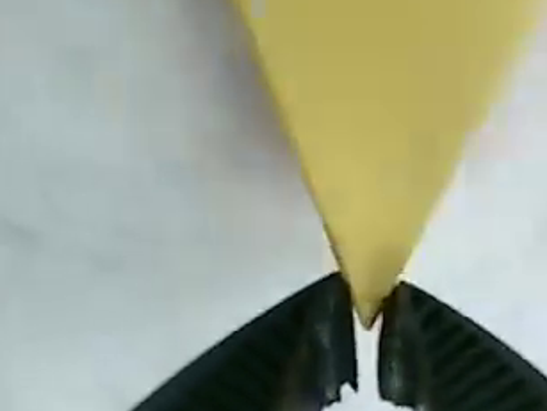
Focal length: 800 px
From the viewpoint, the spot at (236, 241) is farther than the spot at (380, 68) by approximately 0.03 m.
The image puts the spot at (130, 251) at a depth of 0.15 m.
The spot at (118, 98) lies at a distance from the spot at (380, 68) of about 0.04 m.
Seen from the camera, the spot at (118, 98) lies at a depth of 0.14 m.
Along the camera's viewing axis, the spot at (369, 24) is 0.12 m out.
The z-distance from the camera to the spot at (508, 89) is 0.12 m.
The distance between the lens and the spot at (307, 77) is 0.12 m.
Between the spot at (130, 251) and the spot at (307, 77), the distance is 0.05 m.
